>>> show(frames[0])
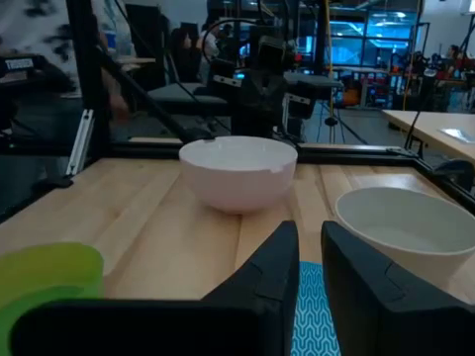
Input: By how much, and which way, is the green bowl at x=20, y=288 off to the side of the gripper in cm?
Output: left 26.5
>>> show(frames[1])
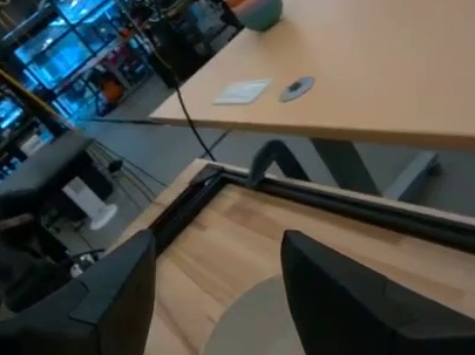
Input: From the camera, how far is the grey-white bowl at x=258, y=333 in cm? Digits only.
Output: 39.5
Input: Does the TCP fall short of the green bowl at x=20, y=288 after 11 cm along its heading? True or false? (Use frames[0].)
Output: True.
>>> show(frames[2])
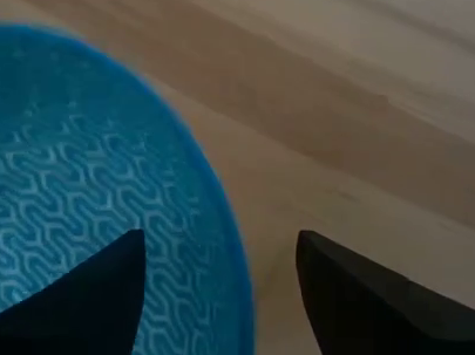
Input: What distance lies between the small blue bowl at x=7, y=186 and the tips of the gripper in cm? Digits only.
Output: 6.6
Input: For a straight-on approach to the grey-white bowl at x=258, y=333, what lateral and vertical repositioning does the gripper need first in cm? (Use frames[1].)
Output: right 6.6 / down 23.5
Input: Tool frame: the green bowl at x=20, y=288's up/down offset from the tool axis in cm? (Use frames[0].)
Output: down 15.6
